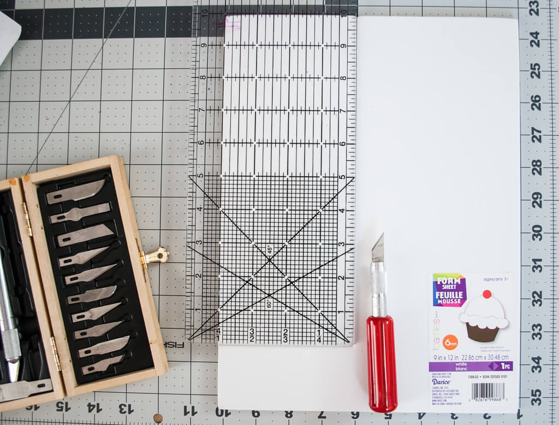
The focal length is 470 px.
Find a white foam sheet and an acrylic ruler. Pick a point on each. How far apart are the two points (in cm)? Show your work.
White foam sheet: at (411, 201), depth: about 36.1 cm
Acrylic ruler: at (281, 184), depth: about 36.0 cm
Offset in the image plane: about 10.0 cm
Depth offset = 36.1 - 36.0 = 0.1 cm
Total distance = sqrt(offset in the image plane^2 + depth offset^2) = sqrt(10.0^2 + 0.1^2) = 10.0 cm
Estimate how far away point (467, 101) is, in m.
0.363
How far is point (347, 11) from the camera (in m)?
0.369
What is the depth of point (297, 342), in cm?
35.6
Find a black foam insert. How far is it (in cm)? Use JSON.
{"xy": [107, 279], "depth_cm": 35.6}
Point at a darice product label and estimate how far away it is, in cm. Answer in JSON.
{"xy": [473, 343], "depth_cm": 35.8}
